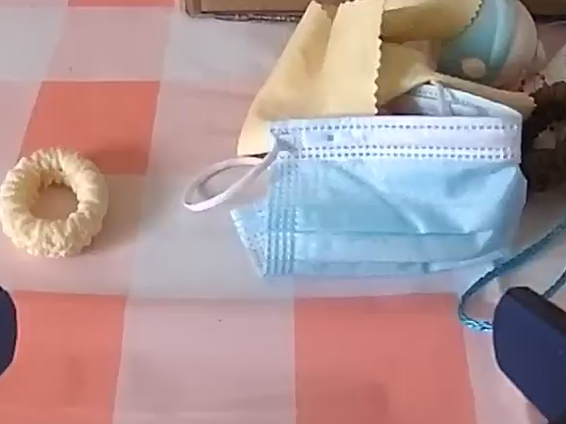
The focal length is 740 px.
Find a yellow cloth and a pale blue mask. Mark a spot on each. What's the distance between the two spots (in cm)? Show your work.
Yellow cloth: at (334, 60), depth ≈ 26.9 cm
Pale blue mask: at (383, 197), depth ≈ 24.3 cm
Gap in the image plane ≈ 5.0 cm
Depth gap = 26.9 − 24.3 = 2.6 cm
Total distance = √(gap in the image plane² + depth gap²) = √(5.0² + 2.6²) = 5.6 cm
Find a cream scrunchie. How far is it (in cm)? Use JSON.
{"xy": [51, 204], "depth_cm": 26.9}
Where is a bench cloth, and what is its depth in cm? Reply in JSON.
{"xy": [88, 89], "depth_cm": 32.1}
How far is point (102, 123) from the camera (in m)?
0.306
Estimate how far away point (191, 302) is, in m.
0.241
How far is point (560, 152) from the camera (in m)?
0.252
